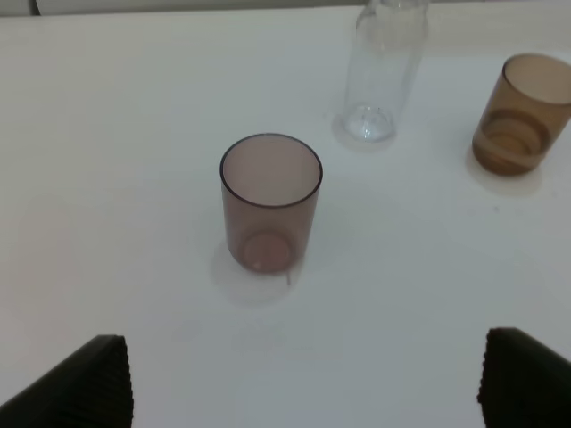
Q1. Determine whether the bottle at column 384, row 67 is positioned at a distance of less than 100 cm from the camera. Yes or no?
A1. yes

Q2. Estimate the true distance between the point at column 565, row 16 and the bottle at column 384, row 67. Report lengths in centimeters.
A2. about 37.8 cm

Q3. Measure the straight-line distance from the point at column 539, row 71 to the point at column 454, row 150. Report lengths in centimeters.
A3. about 9.4 cm

Q4. Depth of the point at column 565, row 16 from the viewer, in centimeters?
A4. about 68.3 cm

Q5. Distance from camera to the point at column 313, row 107 minus distance to the point at column 222, row 240: what is it, in centimeters?
A5. about 11.3 cm

